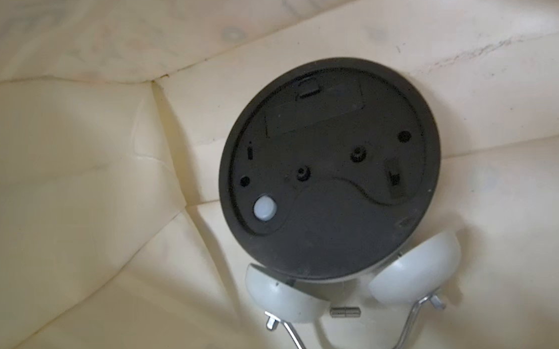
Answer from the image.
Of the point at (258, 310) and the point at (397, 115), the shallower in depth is the point at (397, 115).
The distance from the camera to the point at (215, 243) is 24 cm.
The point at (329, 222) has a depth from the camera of 17 cm.
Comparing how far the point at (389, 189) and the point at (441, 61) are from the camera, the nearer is the point at (389, 189).
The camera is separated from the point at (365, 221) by 16 cm.
